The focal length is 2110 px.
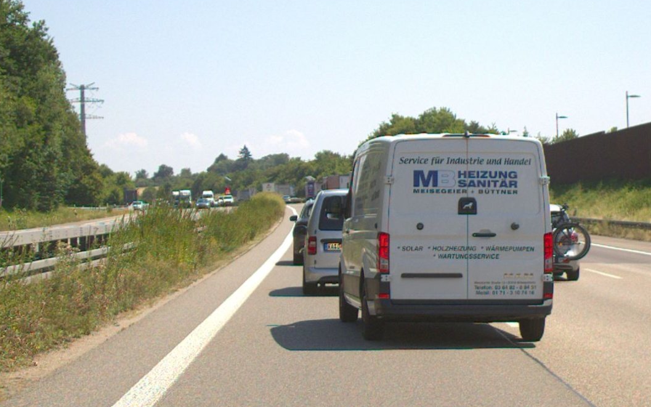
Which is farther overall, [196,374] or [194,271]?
[194,271]

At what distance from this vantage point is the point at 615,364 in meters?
20.4

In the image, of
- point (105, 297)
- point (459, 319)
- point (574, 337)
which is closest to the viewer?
point (459, 319)

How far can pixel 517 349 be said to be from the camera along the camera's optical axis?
22501mm

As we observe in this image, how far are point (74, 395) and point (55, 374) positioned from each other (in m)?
2.75

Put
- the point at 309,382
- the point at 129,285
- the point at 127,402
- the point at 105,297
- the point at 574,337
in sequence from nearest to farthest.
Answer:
the point at 127,402 → the point at 309,382 → the point at 574,337 → the point at 105,297 → the point at 129,285

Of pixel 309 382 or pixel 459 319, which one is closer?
pixel 309 382

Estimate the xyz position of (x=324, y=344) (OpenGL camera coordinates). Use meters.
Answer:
(-0.01, -1.54, -23.15)

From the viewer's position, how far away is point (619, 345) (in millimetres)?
23329

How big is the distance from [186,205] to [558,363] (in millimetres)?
25537

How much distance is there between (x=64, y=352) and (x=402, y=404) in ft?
21.4

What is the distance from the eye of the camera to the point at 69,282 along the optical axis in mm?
26195

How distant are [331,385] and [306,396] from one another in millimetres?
818

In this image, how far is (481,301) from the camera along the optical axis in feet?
70.4

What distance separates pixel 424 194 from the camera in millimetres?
21484

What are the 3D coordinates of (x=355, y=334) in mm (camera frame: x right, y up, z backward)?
(349, -1547, -25099)

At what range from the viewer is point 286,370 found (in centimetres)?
1931

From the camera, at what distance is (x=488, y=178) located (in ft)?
70.6

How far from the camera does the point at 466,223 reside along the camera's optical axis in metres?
21.5

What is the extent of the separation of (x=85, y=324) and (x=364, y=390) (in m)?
7.24

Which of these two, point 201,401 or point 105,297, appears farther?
point 105,297

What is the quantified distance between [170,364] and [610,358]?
447 cm

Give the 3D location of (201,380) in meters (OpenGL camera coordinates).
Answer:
(-1.09, -1.54, -18.53)
